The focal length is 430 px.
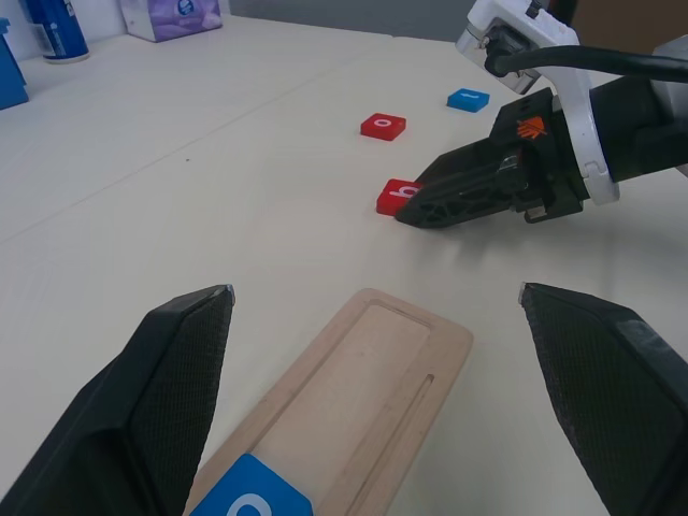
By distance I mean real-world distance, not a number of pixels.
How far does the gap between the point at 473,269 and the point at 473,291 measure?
18 millimetres

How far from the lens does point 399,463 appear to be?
0.151 meters

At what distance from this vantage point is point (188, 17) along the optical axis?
2.056ft

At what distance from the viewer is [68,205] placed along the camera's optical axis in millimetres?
287

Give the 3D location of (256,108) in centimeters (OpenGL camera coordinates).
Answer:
(-8.5, 14.7, -40.9)

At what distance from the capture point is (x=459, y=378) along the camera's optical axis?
17.9cm

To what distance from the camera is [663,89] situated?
0.175m

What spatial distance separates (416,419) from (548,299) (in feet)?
0.297

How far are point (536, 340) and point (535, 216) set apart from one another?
0.140 metres

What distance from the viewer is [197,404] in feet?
0.256

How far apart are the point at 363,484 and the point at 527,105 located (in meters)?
0.188

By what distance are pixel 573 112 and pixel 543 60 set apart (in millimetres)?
42

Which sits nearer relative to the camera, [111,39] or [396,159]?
[396,159]

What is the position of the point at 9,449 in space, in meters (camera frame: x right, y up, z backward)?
(-0.129, -0.073, -0.160)

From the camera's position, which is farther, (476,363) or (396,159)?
(396,159)

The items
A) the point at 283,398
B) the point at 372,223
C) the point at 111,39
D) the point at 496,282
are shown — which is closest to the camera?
the point at 283,398

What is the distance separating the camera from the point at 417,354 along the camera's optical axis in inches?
7.33

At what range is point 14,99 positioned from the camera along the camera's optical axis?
44.4 cm

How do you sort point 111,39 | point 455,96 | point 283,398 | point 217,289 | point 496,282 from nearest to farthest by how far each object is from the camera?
point 217,289
point 283,398
point 496,282
point 455,96
point 111,39

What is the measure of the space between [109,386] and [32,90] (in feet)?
1.910

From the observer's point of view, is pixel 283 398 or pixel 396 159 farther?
pixel 396 159

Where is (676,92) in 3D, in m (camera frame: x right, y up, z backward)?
(0.138, 0.069, -0.174)

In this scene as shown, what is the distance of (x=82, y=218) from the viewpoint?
27.5 cm
